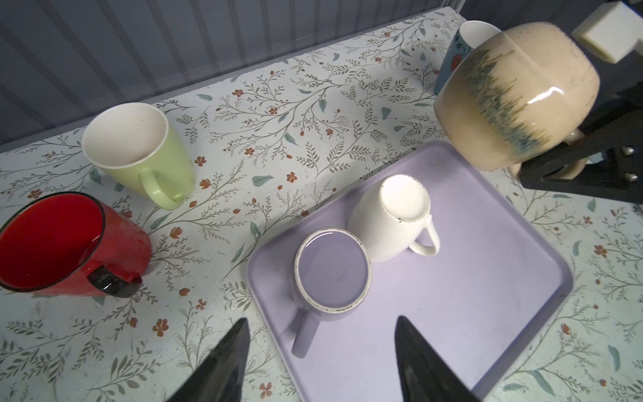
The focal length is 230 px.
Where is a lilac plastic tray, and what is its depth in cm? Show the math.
Pixel: (479, 296)
Opposite edges: (290, 372), (529, 223)
Size in the image = √((529 - 290)² + (372 - 223)²) = 282 px
Real size ≈ 38.5 cm
Distance = focal length × real size / size in the image = 230 × 38.5 / 282 = 31.4 cm
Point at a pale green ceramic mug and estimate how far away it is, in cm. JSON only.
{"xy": [132, 144], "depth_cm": 28.0}
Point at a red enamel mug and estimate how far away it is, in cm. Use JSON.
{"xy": [72, 249], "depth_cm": 25.8}
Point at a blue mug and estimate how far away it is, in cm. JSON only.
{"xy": [474, 32], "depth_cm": 38.3}
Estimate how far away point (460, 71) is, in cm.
19.1
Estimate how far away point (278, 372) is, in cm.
24.9
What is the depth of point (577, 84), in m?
0.15
